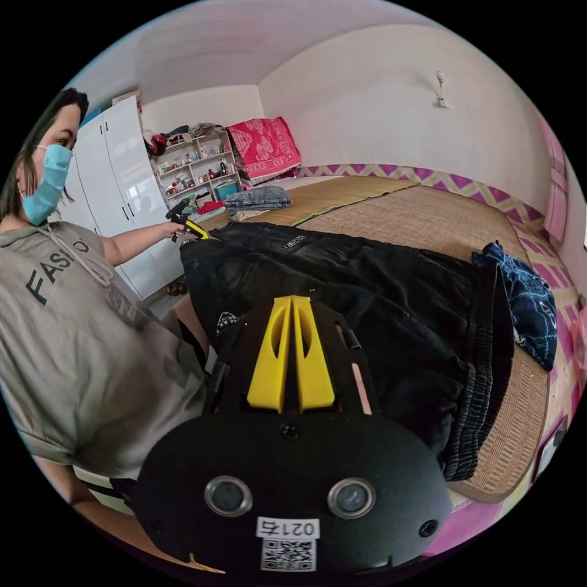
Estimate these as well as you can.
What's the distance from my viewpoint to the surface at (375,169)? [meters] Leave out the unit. 1.652
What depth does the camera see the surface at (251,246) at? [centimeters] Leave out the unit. 67.2
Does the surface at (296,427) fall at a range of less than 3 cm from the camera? No.
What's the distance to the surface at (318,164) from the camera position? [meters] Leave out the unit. 2.240
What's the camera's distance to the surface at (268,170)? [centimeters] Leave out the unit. 232.5
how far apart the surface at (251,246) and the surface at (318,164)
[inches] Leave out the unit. 99.1
